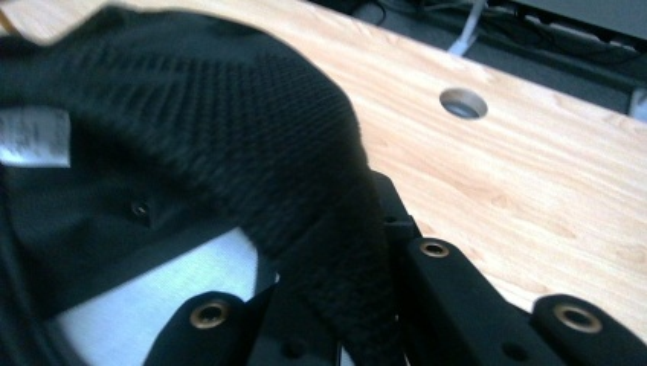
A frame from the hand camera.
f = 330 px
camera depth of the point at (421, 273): 0.066 m
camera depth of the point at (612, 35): 1.578 m
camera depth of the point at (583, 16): 1.284 m
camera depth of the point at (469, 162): 0.298 m
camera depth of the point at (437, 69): 0.385 m
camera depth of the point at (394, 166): 0.289 m
